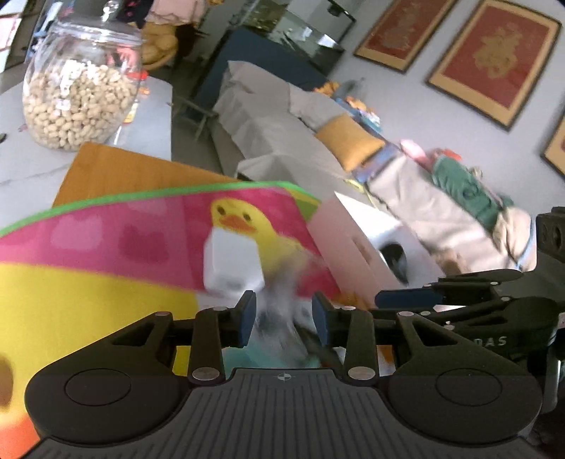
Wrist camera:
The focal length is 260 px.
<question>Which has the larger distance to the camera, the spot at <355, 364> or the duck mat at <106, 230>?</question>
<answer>the duck mat at <106, 230></answer>
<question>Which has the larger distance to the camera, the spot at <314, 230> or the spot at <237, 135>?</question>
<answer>the spot at <237, 135></answer>
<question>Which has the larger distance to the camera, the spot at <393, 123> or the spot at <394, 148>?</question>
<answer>the spot at <393, 123></answer>
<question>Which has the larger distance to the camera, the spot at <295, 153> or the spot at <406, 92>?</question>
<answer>the spot at <406, 92></answer>
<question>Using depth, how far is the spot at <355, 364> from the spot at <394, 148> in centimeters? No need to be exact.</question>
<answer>141 centimetres</answer>
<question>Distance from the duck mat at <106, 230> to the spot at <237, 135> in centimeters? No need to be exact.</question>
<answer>124 centimetres</answer>
